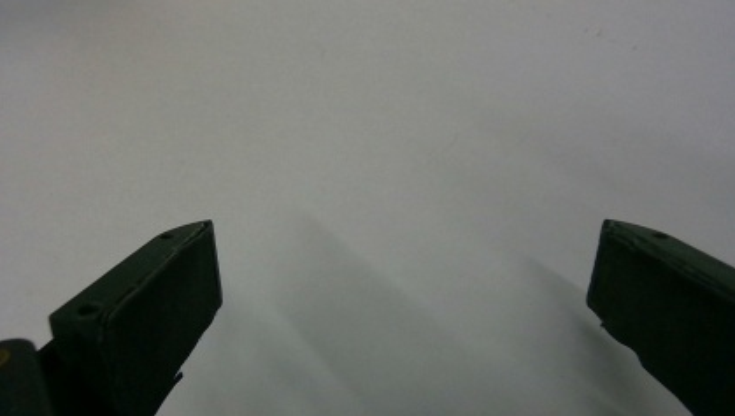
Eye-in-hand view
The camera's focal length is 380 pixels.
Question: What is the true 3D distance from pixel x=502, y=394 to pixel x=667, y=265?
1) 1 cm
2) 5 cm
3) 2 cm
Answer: 2

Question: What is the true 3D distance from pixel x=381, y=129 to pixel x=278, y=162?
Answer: 4 cm

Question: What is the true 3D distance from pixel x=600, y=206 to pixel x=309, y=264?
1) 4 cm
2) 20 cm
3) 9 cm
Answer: 3

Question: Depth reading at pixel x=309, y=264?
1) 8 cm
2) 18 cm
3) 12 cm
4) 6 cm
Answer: 3

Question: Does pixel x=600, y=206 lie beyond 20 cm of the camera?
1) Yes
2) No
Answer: 2

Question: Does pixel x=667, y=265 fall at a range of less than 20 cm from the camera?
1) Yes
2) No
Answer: 1

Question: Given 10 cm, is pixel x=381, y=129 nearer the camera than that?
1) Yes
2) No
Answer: 2

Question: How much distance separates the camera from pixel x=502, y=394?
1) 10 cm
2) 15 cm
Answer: 1

